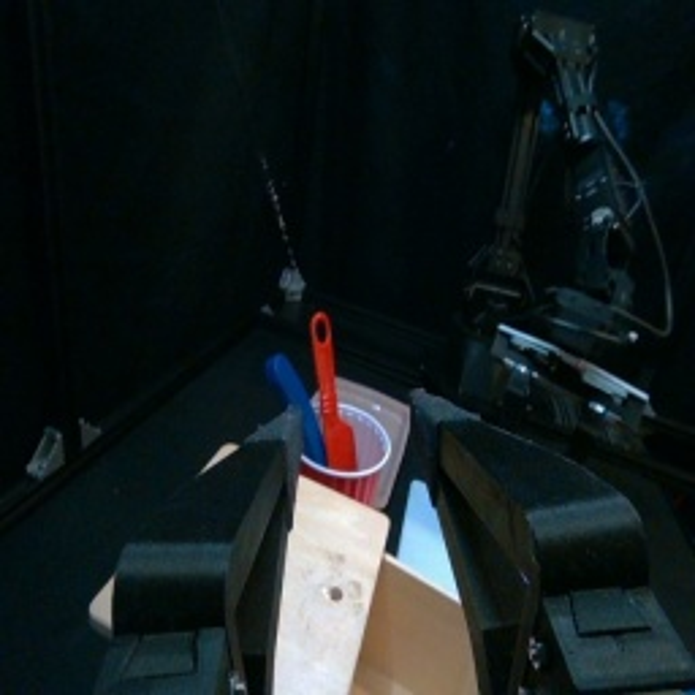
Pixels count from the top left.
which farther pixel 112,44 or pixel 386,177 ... pixel 386,177
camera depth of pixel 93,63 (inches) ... 19
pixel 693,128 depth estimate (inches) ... 31
